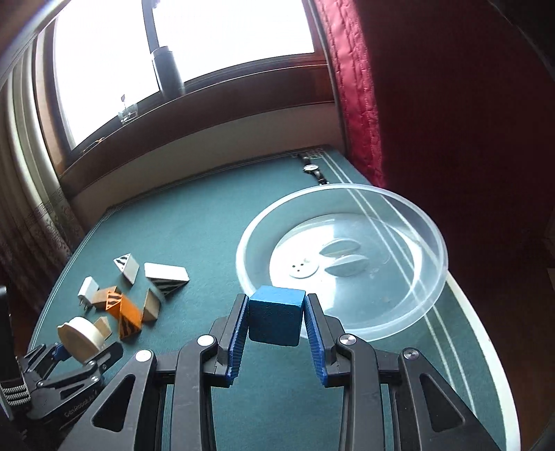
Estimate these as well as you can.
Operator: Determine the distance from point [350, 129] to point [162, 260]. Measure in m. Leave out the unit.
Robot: 0.457
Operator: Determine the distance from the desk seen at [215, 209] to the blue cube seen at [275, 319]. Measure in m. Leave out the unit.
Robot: 0.319
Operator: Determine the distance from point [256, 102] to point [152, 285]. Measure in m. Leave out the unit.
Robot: 0.488
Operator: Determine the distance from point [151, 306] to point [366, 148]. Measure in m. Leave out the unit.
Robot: 0.443
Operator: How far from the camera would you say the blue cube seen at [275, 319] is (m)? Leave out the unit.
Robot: 0.114
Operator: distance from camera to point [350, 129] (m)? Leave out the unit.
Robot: 0.408
